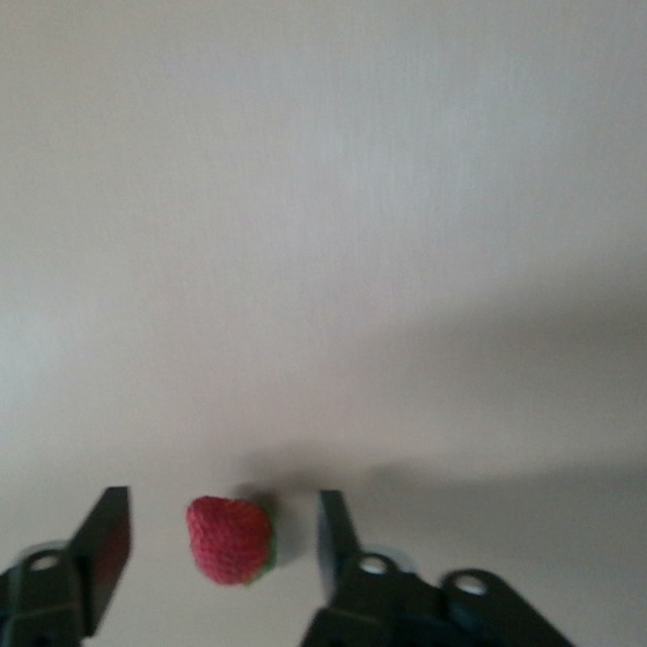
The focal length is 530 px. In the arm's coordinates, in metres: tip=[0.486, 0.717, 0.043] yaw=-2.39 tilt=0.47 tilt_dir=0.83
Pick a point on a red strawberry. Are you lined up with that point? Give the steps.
Red strawberry: at (232, 531)
Where the gripper would land: (283, 462)
Gap right in the image ≈ 0.000 m
Gap up in the image ≈ -0.007 m
Image right, in the arm's axes = (cos(yaw), sin(yaw)) = (cos(-2.39), sin(-2.39)) = (-0.731, -0.683)
Image up, in the arm's axes = (-sin(yaw), cos(yaw)) = (0.683, -0.731)
Move = gap right × image right + gap up × image up = 0.000 × (-0.731, -0.683) + (-0.007) × (0.683, -0.731) = (-0.005, 0.005) m
Goal = tip + move = (0.486, 0.717) + (-0.005, 0.005) = (0.481, 0.722) m
Length of the move = √((-0.005)² + 0.005²) = 0.007 m
Lined up (within 0.02 m)? 0.007 < 0.02, so yes
